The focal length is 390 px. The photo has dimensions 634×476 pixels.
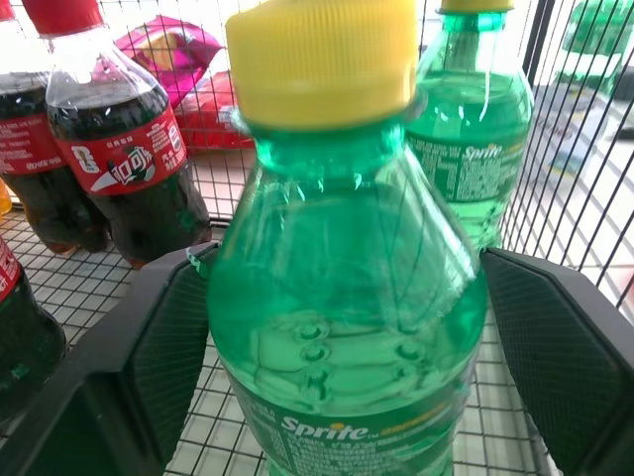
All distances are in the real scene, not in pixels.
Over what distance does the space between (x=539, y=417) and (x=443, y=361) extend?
0.02m

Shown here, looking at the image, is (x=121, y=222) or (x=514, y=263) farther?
(x=121, y=222)

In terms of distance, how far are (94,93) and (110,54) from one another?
2.4cm

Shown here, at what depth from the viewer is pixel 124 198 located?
0.747 feet

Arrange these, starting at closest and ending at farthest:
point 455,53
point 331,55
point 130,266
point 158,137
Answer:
point 331,55, point 455,53, point 158,137, point 130,266

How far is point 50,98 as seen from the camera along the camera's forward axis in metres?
0.20

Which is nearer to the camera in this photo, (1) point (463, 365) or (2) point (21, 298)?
(1) point (463, 365)

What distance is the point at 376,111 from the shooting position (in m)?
0.06

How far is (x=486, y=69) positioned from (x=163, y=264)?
15.2 centimetres

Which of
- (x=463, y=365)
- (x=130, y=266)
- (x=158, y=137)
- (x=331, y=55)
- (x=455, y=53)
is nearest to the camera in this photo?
(x=331, y=55)

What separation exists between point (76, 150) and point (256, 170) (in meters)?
0.18

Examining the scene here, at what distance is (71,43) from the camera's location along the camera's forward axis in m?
0.19

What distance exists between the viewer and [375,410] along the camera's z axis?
0.236 ft

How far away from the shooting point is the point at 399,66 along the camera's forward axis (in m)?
0.06

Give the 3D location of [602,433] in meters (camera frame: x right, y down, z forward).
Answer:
(0.045, 0.031, 0.060)

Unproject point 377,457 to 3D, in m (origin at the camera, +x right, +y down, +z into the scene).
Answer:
(0.013, 0.045, 0.079)

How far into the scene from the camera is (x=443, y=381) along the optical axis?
75mm

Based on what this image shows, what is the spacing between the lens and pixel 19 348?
7.34 inches

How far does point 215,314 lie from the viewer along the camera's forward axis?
0.08 meters

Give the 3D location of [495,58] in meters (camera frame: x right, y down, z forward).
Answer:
(0.076, -0.074, 0.160)

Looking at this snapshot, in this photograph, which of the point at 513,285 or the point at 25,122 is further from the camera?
the point at 25,122

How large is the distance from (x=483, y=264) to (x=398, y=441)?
0.149 feet

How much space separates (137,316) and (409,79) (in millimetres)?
58
